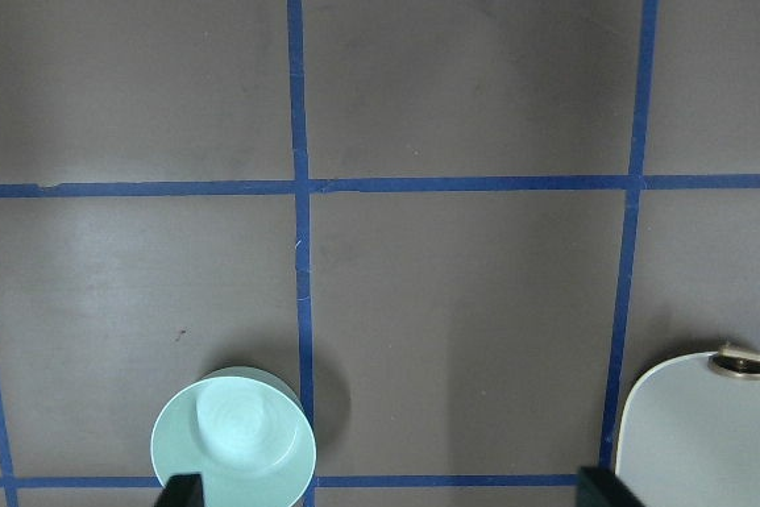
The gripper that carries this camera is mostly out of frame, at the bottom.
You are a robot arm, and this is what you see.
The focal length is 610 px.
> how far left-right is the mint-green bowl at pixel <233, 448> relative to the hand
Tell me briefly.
About 10.2cm to the left.
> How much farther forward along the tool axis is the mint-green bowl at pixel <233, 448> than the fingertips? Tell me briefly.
About 32.3cm.
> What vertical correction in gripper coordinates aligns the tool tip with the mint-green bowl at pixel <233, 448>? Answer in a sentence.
It's 12.5cm down.
